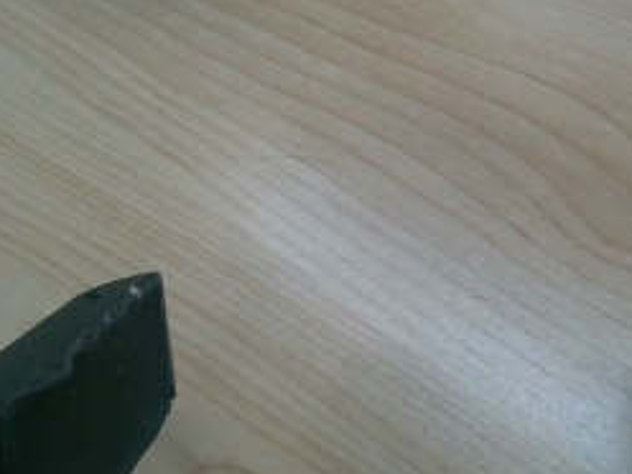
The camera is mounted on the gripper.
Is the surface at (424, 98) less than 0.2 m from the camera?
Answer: yes
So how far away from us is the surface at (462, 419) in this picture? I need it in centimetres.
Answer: Close to 11.0 cm.
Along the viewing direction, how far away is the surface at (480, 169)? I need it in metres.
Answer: It's roughly 0.141 m from the lens.
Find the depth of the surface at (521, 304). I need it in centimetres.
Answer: It's about 12.0 cm away.
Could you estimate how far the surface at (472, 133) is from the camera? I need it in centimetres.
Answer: I'd say 14.8 cm.
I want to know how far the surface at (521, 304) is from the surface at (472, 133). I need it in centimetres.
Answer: It comes to 5.2 cm.
